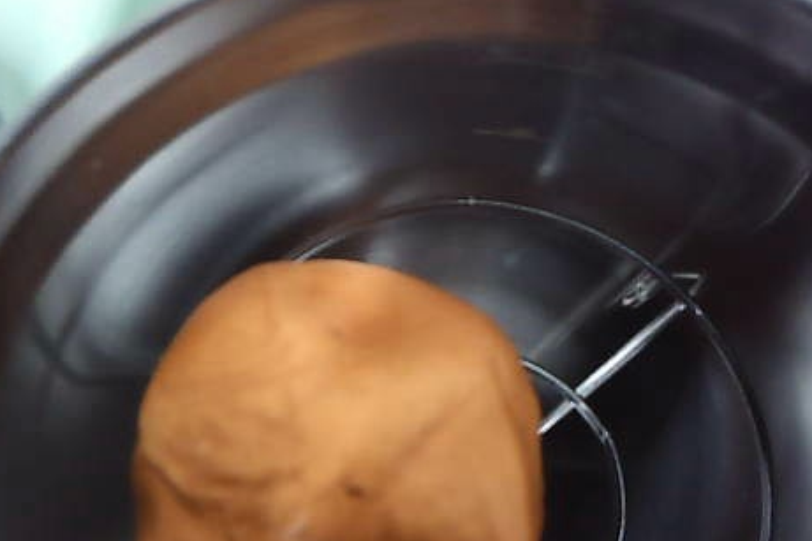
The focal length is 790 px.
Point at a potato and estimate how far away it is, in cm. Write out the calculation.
Location: (335, 529)
Endpoints: (136, 522), (541, 522)
Apparent size = 541 - 136 = 405 px
True size ≈ 4.4 cm
Depth = focal length * true size / apparent size = 790 * 4.4 / 405 = 8.6 cm
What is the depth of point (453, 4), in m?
0.119
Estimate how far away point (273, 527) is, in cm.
7.9
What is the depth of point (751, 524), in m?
0.164
